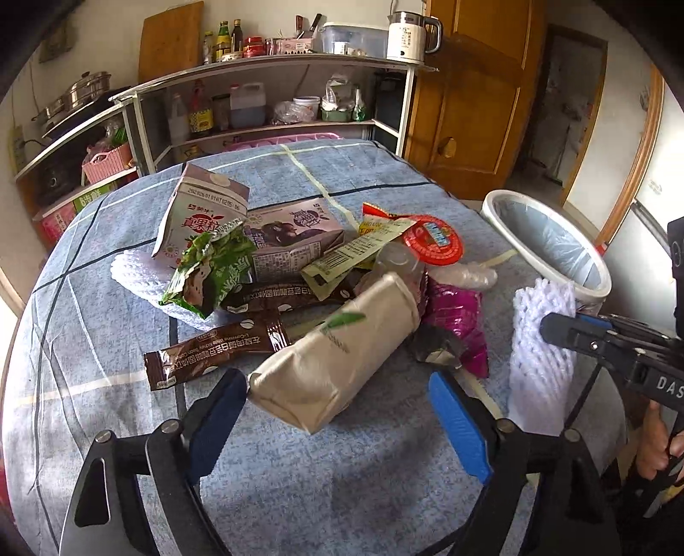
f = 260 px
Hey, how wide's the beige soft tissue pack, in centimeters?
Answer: Just about 3.3 cm.
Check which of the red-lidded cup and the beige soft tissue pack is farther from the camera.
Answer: the red-lidded cup
